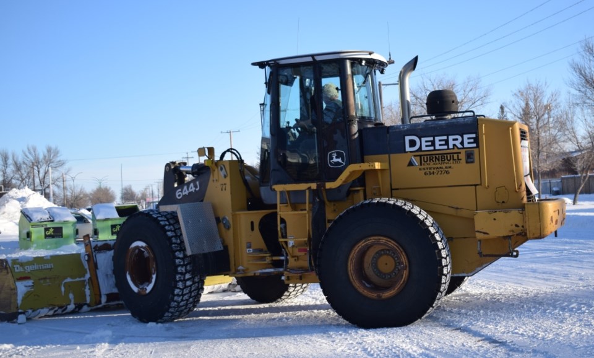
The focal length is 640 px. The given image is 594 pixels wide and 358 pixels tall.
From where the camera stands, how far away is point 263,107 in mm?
8156

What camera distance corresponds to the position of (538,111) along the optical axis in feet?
128

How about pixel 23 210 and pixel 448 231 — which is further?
pixel 23 210

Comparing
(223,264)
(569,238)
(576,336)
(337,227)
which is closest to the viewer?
(576,336)

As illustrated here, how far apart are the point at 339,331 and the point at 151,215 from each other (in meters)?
3.06

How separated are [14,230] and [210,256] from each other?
32227 mm

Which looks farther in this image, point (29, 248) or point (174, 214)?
point (29, 248)

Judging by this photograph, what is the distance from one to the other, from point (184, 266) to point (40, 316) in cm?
233

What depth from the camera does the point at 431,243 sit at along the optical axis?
20.8 feet

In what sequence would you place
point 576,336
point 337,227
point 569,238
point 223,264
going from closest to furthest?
point 576,336, point 337,227, point 223,264, point 569,238

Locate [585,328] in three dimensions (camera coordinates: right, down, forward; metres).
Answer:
(2.61, 1.35, 5.84)

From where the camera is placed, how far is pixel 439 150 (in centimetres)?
709

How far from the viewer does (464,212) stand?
22.8 feet

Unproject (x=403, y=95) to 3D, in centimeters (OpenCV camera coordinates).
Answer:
(131, -103, 795)

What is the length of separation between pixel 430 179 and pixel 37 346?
457 centimetres

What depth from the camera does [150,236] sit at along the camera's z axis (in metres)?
8.13

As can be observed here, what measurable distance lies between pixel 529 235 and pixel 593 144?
32592mm

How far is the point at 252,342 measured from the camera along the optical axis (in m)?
6.36

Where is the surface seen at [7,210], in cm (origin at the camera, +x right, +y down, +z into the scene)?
(-1851, 200, 4119)

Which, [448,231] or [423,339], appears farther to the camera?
[448,231]

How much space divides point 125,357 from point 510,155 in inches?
174

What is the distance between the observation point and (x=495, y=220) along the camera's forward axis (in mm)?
6617

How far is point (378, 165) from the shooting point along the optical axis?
7105 mm
